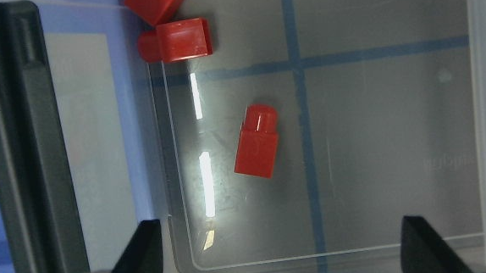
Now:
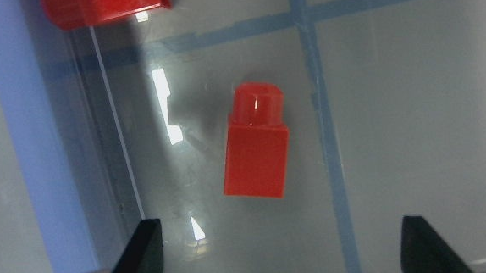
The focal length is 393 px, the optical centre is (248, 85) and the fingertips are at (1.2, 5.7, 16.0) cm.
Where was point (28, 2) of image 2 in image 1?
[129, 46]
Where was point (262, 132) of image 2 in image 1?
[262, 136]
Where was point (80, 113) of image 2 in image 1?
[149, 112]
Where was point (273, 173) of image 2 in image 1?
[266, 162]
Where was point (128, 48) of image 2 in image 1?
[182, 75]
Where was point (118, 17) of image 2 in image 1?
[181, 59]
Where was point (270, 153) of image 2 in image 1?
[266, 150]
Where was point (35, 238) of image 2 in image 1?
[127, 182]
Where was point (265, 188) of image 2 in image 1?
[260, 171]
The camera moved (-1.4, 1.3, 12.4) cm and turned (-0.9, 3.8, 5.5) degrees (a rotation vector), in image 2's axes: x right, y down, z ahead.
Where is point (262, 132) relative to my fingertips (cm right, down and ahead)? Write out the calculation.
Match in image 1: (262, 136)
Lens distortion: small
Corrected for the turn = (262, 136) rotated by (0.9, -3.8, -5.5) degrees = (240, 129)
Shift in x = 240 - 262 = -22 px
Pixels from centre = 240 - 248 = -8 px
Depth = (focal length × move right - pixels from centre × move ahead) / shift = (393 × (-1.4) - (-8) × 12.4) / (-22) = (-550.2 - (-99.2)) / (-22) = -451 / (-22) = 20.5 cm
Right of the camera = (x - centre x) × depth / focal length = (262 - 248) × 20.5 / 393 = 0.7 cm
Down from the camera = (y - centre y) × depth / focal length = (132 - 85) × 20.5 / 393 = 2.5 cm
From the fingertips = (right, down, depth) - fingertips = (0.7, 2.5, 20.5) - (1.2, 5.7, 16.0) = (-0.5, -3.2, 4.5) cm
Between the fingers? no
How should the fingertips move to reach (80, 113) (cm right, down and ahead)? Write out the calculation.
Match in image 1: (149, 112)
Lens distortion: small
Corrected for the turn = (149, 112) rotated by (0.9, -3.8, -5.5) degrees = (124, 117)
Shift in x = 124 - 80 = 44 px
Pixels from centre = 124 - 248 = -124 px
Depth = (focal length × move right - pixels from centre × move ahead) / shift = (393 × (-1.4) - (-124) × 12.4) / 44 = (-550.2 - (-1537.6)) / 44 = 987.4 / 44 = 22.4 cm
Right of the camera = (x - centre x) × depth / focal length = (80 - 248) × 22.4 / 393 = -9.6 cm
Down from the camera = (y - centre y) × depth / focal length = (113 - 85) × 22.4 / 393 = 1.6 cm
From the fingertips = (right, down, depth) - fingertips = (-9.6, 1.6, 22.4) - (1.2, 5.7, 16.0) = (-10.8, -4.1, 6.4) cm
Between the fingers? no
